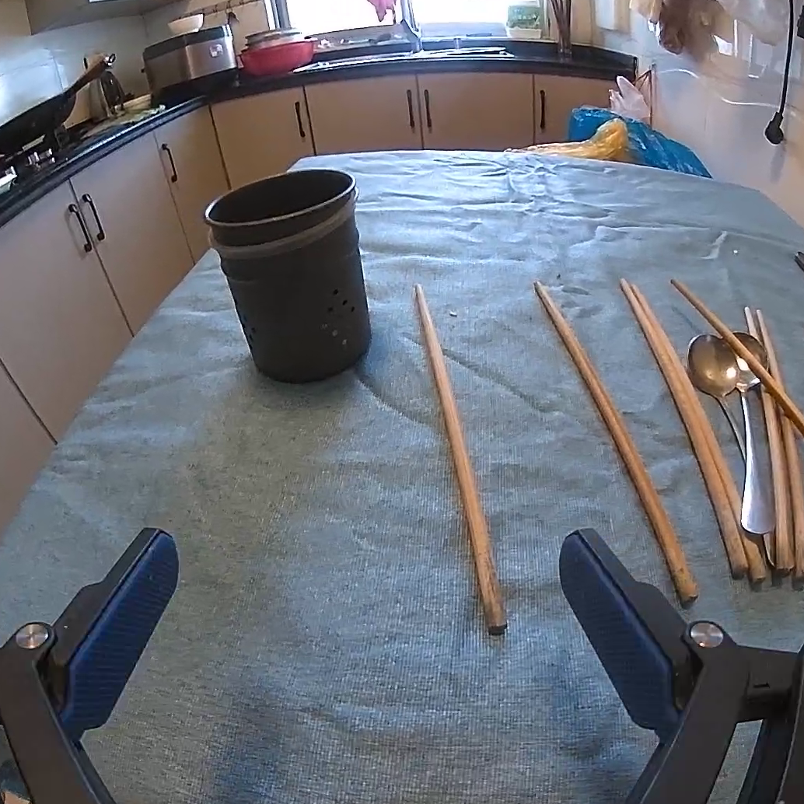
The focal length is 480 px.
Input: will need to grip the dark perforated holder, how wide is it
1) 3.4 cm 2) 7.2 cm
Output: 2
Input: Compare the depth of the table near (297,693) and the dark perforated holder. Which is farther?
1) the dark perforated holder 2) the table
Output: 1
